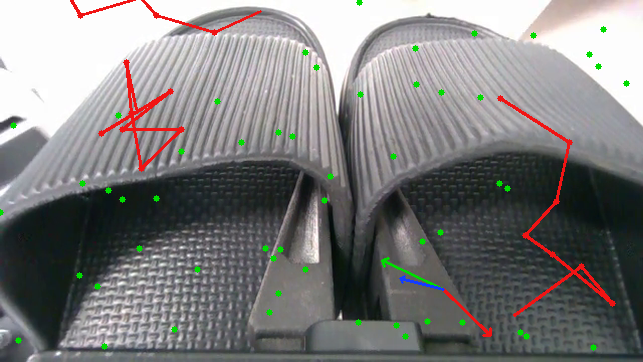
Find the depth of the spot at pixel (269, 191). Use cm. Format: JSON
{"value_cm": 10.2}

